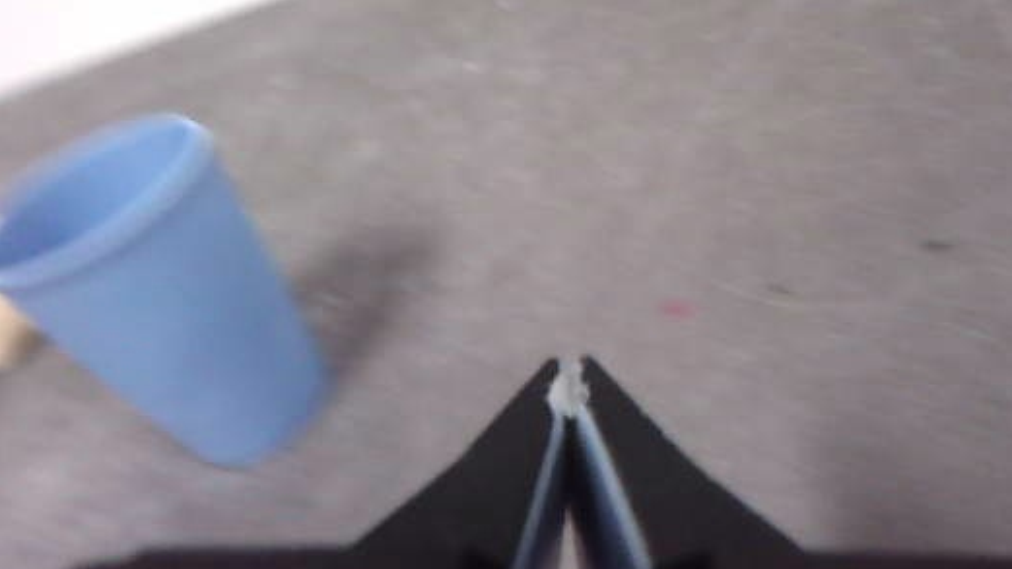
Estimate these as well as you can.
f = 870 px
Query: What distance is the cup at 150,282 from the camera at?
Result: 10.4 inches or so.
